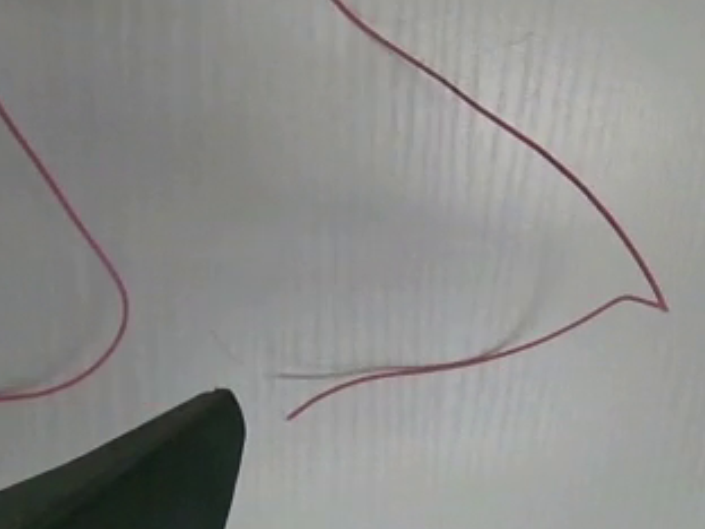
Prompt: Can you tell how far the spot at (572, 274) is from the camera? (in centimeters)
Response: 23.8 cm

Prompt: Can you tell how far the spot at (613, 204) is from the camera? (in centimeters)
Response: 23.5 cm

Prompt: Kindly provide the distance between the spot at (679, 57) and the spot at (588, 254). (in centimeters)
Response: 5.8 cm

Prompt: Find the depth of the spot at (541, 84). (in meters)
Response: 0.225 m

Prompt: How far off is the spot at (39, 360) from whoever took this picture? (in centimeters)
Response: 22.6 cm

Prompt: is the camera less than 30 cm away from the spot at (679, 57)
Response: Yes

